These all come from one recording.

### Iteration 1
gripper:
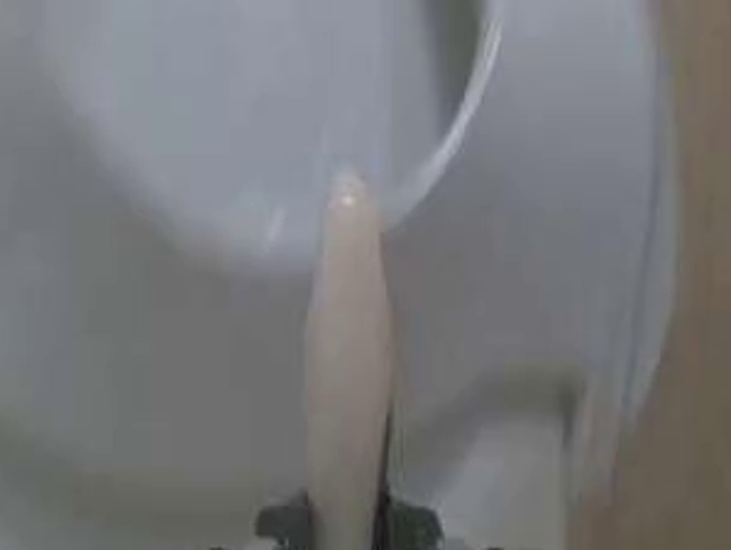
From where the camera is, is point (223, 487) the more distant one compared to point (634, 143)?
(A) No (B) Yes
(A)
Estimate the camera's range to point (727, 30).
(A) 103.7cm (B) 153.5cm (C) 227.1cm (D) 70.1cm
(D)
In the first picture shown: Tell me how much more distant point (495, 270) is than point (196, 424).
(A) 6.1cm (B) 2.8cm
(A)

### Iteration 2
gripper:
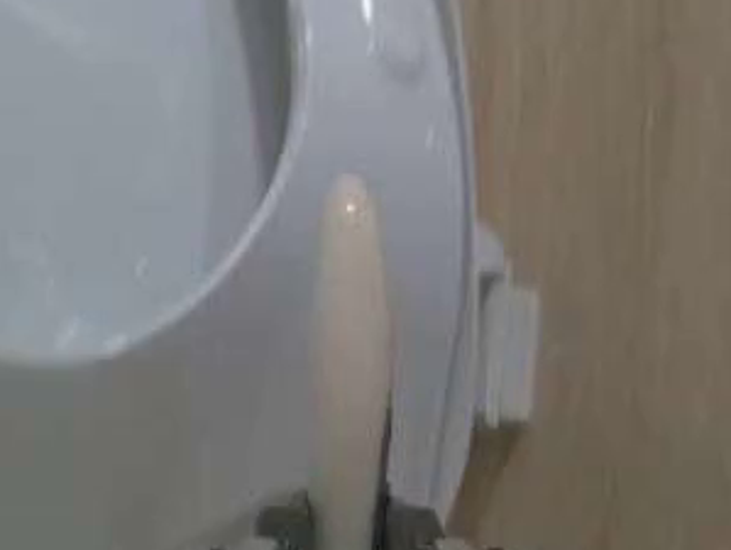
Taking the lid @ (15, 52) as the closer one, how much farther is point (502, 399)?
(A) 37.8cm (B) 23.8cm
(A)
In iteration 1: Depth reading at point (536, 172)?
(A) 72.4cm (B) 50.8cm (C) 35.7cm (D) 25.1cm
(C)
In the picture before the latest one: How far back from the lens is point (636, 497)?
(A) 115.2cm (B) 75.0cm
(B)
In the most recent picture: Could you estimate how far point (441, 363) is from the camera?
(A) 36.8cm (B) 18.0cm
(A)
